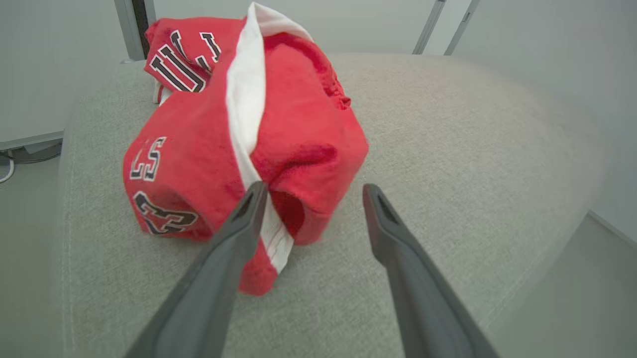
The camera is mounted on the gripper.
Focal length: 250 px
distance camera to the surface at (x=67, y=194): 19 cm.
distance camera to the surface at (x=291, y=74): 14 cm.
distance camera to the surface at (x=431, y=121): 33 cm.
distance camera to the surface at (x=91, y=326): 13 cm.
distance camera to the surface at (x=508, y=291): 18 cm.
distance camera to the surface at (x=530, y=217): 23 cm.
